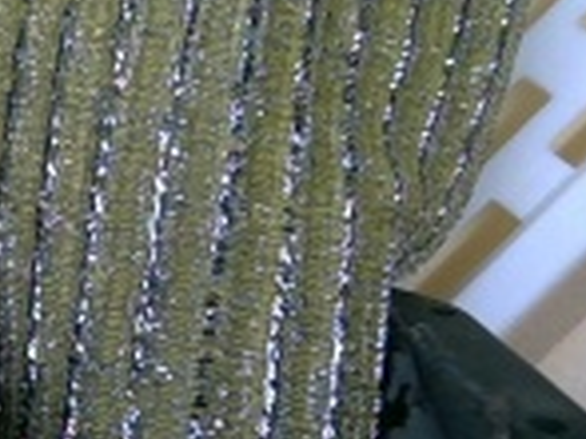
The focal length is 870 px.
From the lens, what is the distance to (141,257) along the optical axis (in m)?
0.082

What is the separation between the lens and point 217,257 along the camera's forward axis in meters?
0.082

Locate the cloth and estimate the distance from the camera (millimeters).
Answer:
(205, 233), 82 millimeters

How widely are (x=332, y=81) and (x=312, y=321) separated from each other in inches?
0.91

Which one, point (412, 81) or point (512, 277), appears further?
point (512, 277)

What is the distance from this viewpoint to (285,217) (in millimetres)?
84

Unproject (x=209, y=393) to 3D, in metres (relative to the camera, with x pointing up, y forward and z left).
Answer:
(-0.016, 0.080, 0.008)

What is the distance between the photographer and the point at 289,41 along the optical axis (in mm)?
86

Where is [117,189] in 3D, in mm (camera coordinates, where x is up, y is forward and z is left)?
(3, 83, 17)

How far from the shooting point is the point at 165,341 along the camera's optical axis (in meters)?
0.080

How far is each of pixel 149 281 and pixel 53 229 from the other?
0.011 meters

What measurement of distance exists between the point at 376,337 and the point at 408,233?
12 mm

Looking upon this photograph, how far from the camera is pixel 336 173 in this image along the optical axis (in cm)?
8.6

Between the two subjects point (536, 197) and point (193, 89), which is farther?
point (536, 197)

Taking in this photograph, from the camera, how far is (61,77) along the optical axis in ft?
0.281

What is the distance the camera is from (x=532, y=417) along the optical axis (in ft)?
0.244

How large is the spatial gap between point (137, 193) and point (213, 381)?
0.019 meters

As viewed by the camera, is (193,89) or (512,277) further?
(512,277)
